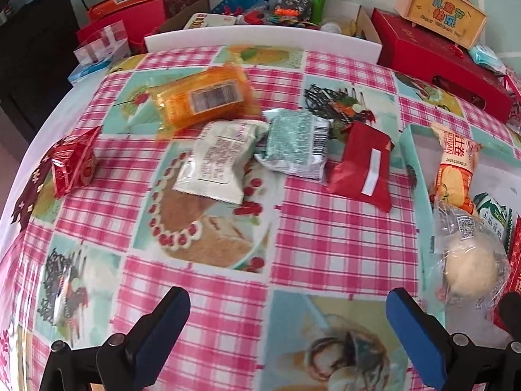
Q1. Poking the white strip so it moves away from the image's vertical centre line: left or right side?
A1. Left.

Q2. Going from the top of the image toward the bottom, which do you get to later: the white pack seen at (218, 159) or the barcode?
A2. The white pack.

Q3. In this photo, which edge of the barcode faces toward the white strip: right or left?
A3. Right.

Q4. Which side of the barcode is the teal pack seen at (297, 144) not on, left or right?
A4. Left.

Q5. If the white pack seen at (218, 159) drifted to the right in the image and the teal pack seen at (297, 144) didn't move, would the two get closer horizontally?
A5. Yes.

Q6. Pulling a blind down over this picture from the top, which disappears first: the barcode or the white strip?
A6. The barcode.

